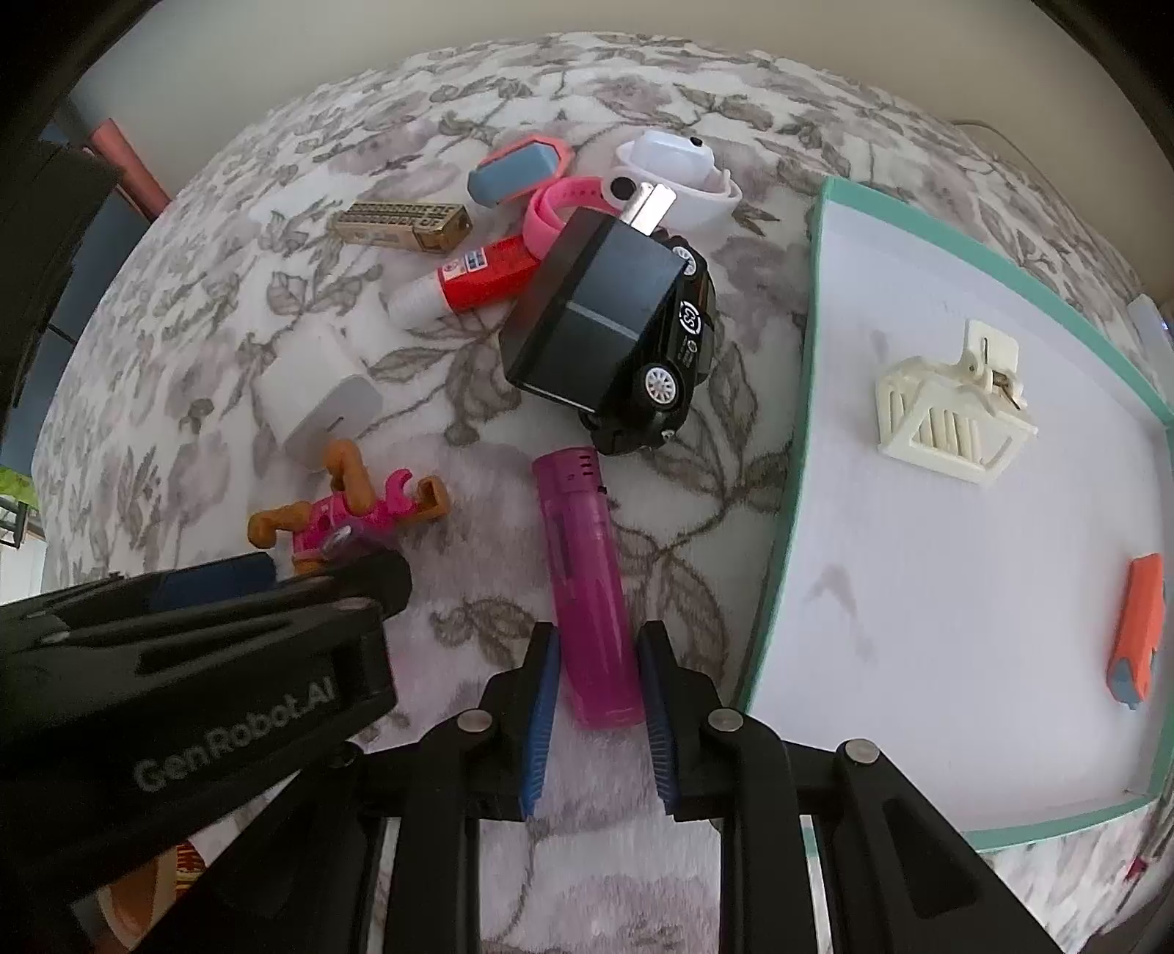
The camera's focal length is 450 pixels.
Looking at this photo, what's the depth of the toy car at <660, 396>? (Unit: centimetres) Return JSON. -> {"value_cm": 11.4}
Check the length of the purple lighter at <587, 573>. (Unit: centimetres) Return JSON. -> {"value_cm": 8.1}
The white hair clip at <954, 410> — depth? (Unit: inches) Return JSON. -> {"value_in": 3.9}
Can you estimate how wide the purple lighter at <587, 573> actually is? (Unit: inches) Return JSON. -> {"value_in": 0.8}
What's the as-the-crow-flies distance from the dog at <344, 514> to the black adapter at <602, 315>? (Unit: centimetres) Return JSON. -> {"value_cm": 9.1}
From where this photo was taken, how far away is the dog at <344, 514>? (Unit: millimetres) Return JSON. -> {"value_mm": 118}
